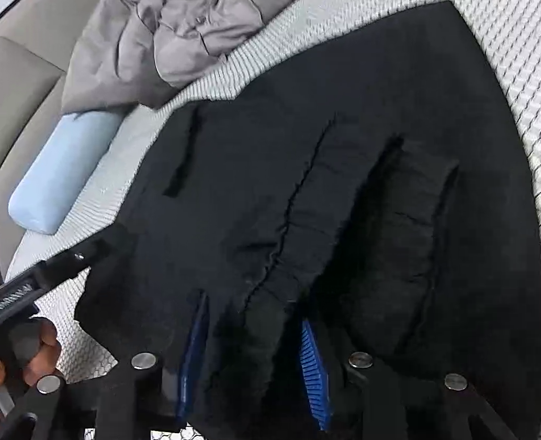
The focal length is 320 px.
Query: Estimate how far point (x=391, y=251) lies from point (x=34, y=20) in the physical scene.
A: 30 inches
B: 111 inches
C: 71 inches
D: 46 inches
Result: C: 71 inches
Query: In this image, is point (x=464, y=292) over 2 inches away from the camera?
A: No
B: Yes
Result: B: Yes
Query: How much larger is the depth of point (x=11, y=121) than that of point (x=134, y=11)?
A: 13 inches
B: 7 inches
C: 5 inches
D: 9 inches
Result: A: 13 inches
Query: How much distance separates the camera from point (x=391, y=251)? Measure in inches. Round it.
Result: 5 inches
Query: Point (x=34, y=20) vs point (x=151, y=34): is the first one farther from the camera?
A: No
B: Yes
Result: B: Yes
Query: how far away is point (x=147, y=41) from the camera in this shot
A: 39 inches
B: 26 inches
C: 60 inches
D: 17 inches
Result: B: 26 inches
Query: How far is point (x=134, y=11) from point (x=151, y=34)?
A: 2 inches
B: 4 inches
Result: B: 4 inches
